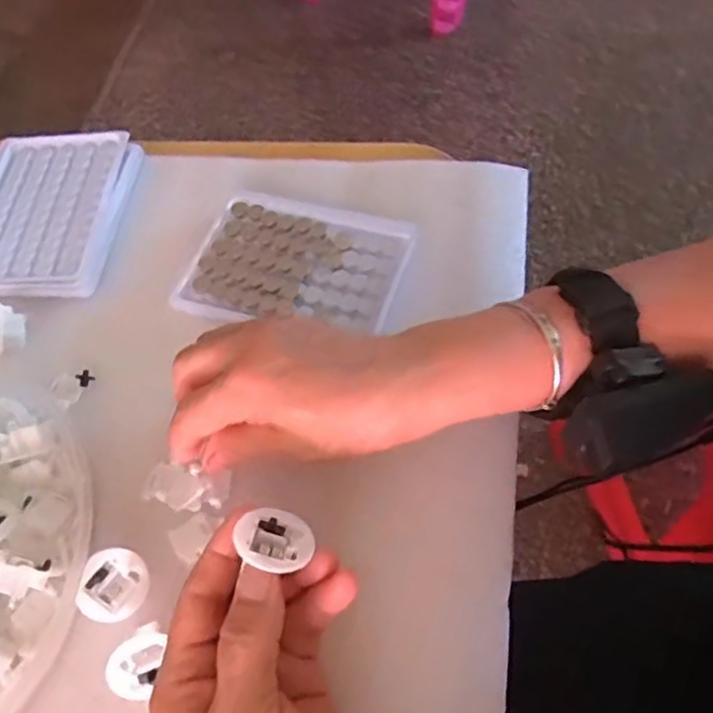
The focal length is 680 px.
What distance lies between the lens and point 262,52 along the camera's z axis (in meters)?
1.667

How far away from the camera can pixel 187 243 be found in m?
0.445

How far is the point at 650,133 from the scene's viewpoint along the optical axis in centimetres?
146.0

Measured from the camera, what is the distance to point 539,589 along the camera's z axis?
0.455 m

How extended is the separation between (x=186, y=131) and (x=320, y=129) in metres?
0.322

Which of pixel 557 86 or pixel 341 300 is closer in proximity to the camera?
pixel 341 300

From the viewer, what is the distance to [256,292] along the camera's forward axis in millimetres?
403

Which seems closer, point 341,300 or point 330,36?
point 341,300

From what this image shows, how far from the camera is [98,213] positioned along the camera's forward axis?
451mm

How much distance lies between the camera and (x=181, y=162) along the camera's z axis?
19.28 inches

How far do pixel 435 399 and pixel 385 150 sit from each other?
236 millimetres

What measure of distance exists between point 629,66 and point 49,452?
5.492ft

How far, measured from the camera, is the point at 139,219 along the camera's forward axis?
45.6 centimetres

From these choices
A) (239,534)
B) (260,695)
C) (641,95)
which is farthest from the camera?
(641,95)

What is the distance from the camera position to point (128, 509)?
1.152 ft

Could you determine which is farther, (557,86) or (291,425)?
(557,86)

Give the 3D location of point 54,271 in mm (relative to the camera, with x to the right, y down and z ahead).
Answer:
(-188, -53, 425)

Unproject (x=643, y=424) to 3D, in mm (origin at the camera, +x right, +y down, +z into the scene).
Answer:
(129, 31, 307)

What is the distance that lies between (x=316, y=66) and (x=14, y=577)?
1586 mm

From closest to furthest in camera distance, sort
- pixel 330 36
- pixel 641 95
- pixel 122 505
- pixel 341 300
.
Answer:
pixel 122 505 < pixel 341 300 < pixel 641 95 < pixel 330 36

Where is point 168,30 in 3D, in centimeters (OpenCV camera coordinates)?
(-48.8, -84.4, 176.8)

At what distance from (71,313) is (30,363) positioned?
1.52 inches

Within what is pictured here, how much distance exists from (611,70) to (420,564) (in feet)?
5.218
